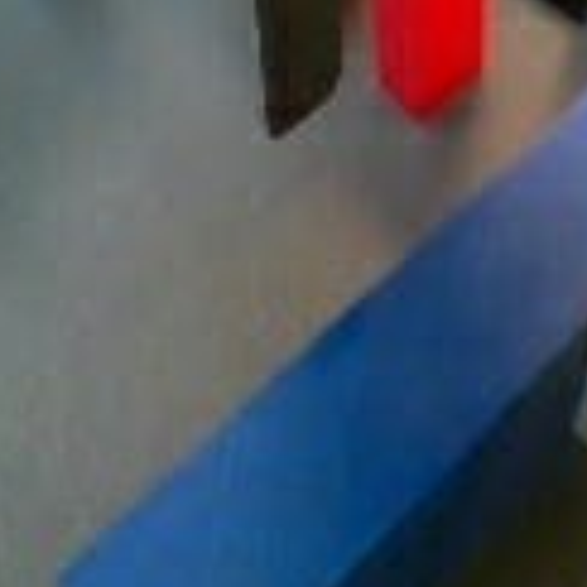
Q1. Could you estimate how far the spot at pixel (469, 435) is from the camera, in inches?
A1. 5.7 inches

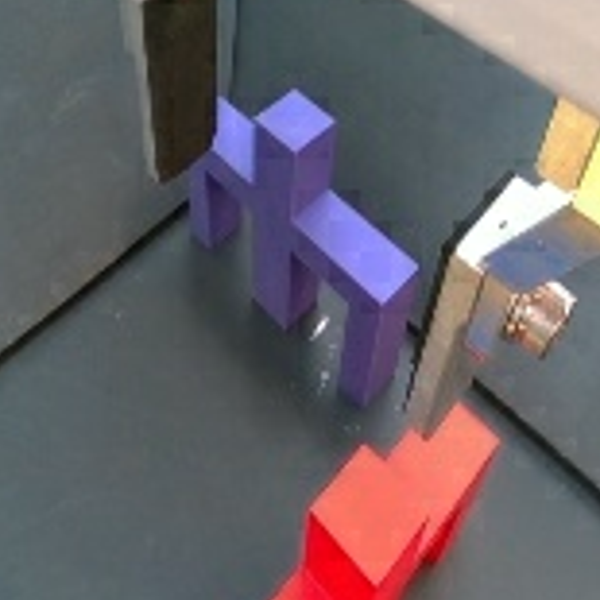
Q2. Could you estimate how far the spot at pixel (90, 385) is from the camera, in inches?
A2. 13.7 inches

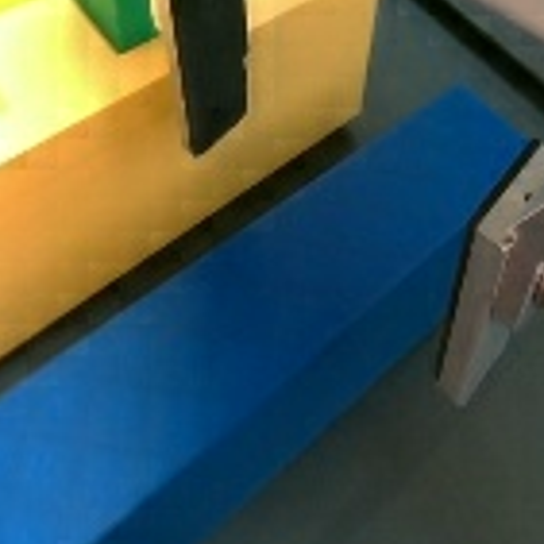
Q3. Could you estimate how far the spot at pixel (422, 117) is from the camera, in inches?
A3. 8.0 inches

